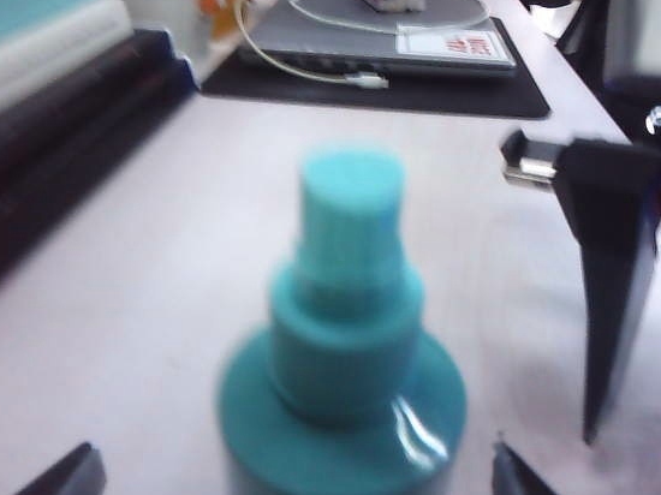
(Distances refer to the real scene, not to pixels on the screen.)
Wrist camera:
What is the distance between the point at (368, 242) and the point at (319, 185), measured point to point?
1.0 cm
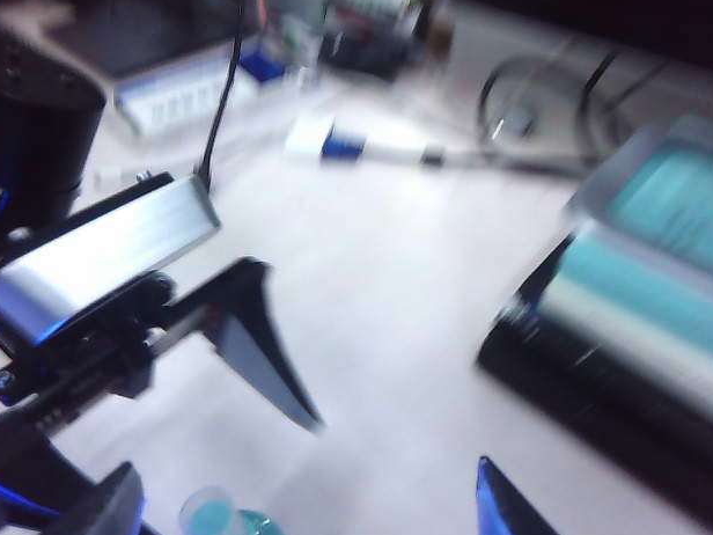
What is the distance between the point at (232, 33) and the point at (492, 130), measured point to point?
39.1 cm
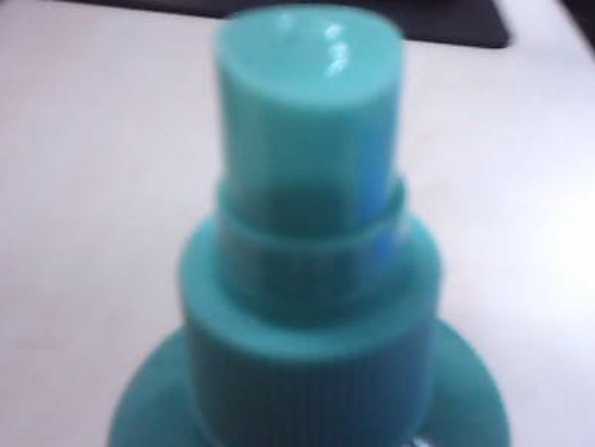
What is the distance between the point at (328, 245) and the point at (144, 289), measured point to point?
14.6 cm
